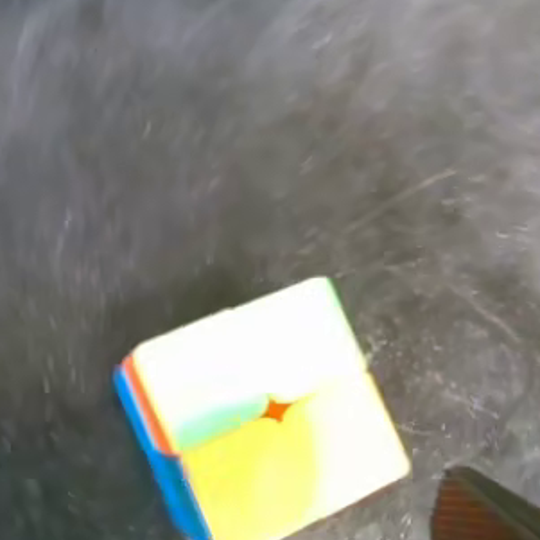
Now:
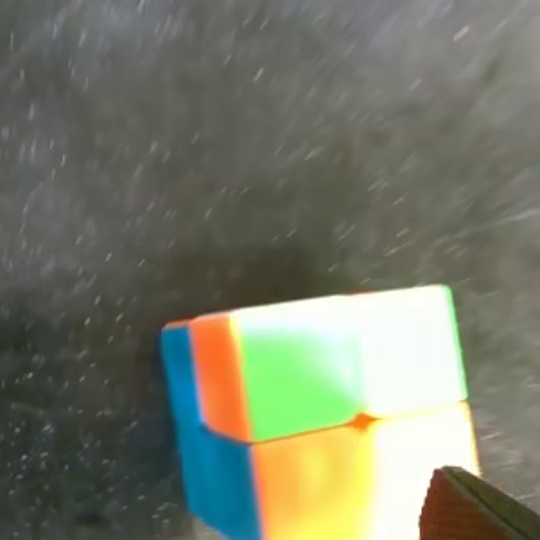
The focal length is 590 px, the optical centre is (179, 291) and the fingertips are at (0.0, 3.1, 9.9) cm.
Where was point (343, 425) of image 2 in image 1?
[259, 418]
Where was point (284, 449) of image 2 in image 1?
[209, 452]
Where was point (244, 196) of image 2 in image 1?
[161, 238]
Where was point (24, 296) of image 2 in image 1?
out of view
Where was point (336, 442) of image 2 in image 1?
[255, 434]
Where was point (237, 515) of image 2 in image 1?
[192, 519]
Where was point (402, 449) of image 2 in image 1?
[320, 426]
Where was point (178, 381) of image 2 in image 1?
[133, 415]
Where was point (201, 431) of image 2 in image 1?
[156, 454]
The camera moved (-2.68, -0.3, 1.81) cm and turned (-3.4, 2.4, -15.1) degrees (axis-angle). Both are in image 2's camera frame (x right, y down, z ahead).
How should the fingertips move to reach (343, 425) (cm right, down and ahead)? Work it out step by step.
Match in image 1: (259, 418)
Lens distortion: small
With the camera's turn undone = (259, 418) rotated by (3.4, -2.4, 15.1) degrees = (203, 395)
Shift in x = 203 - 343 = -140 px
Pixels from centre = 203 - 179 = 24 px
Depth = (focal length * move right - pixels from centre * move ahead) / shift = (590 * (-2.68) - 24 * 1.81) / (-140) = (-1581.2 - 43.44) / (-140) = -1624.64 / (-140) = 11.6 cm
Right of the camera = (x - centre x) * depth / focal length = (343 - 179) * 11.6 / 590 = 3.2 cm
Down from the camera = (y - centre y) * depth / focal length = (425 - 291) * 11.6 / 590 = 2.6 cm
Offset = (right, down, depth) - fingertips = (3.2, 2.6, 11.6) - (0.0, 3.1, 9.9) = (3.2, -0.5, 1.7) cm
Between the fingers? no
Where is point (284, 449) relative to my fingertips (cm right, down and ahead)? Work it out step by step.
Match in image 1: (209, 452)
Lens distortion: small
With the camera's turn undone = (209, 452) rotated by (3.4, -2.4, 15.1) degrees = (146, 414)
Shift in x = 146 - 284 = -138 px
Pixels from centre = 146 - 179 = -33 px
Depth = (focal length * move right - pixels from centre * move ahead) / shift = (590 * (-2.68) - (-33) * 1.81) / (-138) = (-1581.2 - (-59.73)) / (-138) = -1521.47 / (-138) = 11.0 cm
Right of the camera = (x - centre x) * depth / focal length = (284 - 179) * 11.0 / 590 = 2.0 cm
Down from the camera = (y - centre y) * depth / focal length = (449 - 291) * 11.0 / 590 = 2.9 cm
Offset = (right, down, depth) - fingertips = (2.0, 2.9, 11.0) - (0.0, 3.1, 9.9) = (2.0, -0.2, 1.1) cm
Between the fingers? maybe
